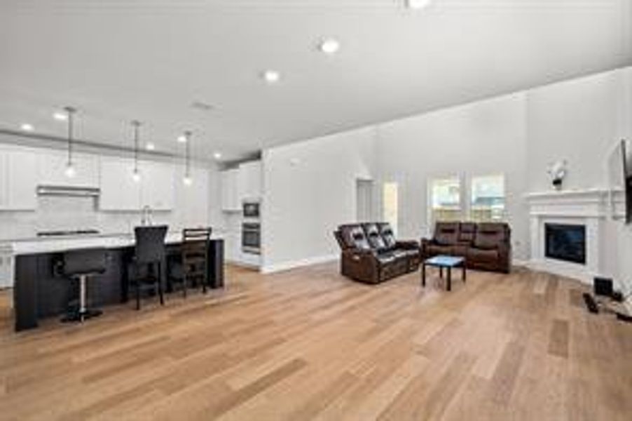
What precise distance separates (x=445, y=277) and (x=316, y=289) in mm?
2470

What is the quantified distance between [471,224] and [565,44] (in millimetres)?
5107

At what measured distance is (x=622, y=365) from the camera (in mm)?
2531

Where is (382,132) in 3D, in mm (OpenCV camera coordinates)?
(2003, -2363, 9516)

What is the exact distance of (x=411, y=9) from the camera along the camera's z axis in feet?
6.77

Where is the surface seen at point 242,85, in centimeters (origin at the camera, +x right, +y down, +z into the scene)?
(-78, -131, 332)

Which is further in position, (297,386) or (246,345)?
(246,345)

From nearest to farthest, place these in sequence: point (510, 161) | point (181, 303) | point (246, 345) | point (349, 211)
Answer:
point (246, 345) < point (181, 303) < point (510, 161) < point (349, 211)

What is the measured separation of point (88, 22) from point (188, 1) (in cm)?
80

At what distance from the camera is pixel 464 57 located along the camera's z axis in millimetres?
2709

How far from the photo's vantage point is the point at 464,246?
22.5 ft

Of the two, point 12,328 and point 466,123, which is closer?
point 12,328

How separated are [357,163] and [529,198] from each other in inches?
165

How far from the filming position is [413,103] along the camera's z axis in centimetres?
386

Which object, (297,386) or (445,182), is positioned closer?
(297,386)

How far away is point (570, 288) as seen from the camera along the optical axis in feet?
16.6

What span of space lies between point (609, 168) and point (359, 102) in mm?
4593

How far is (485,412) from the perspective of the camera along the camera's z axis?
6.44ft

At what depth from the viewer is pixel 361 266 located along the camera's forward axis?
5.51 m

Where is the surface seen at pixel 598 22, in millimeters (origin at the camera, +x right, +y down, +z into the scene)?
(2012, -1339, 2238)

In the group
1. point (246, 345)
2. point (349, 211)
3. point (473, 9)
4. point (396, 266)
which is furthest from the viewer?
point (349, 211)

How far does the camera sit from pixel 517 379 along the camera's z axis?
234 centimetres

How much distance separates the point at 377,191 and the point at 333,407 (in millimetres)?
7965
